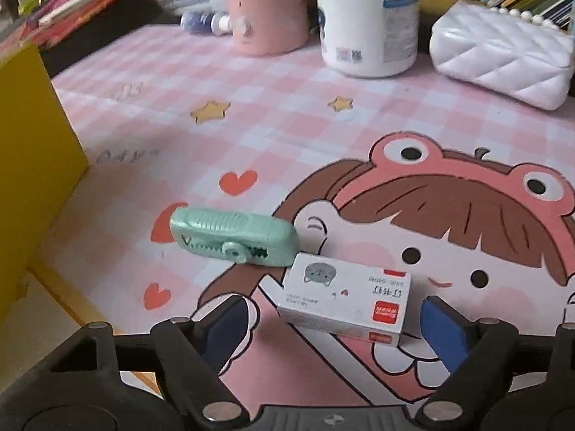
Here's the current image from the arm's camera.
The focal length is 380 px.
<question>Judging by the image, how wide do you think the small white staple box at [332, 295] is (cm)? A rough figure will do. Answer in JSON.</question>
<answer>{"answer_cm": 3}</answer>
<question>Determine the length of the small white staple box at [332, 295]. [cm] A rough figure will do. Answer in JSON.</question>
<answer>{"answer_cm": 5}</answer>
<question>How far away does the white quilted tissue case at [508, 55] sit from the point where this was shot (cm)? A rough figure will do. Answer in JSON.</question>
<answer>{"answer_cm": 25}</answer>
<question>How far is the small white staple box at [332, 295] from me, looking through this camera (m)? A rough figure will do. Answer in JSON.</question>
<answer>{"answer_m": 0.16}</answer>
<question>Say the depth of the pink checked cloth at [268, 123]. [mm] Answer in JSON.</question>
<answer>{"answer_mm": 278}</answer>
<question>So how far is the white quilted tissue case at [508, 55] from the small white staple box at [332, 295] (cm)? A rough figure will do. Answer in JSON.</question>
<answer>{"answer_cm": 23}</answer>
